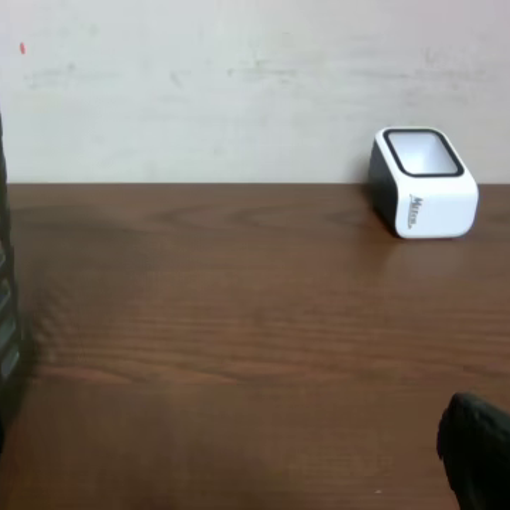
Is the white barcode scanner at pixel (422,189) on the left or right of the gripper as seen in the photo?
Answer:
right
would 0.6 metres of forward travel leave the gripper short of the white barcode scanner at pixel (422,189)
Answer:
no
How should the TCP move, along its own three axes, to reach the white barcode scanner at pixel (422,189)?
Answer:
right: 0.209 metres; down: 0.072 metres; forward: 0.379 metres
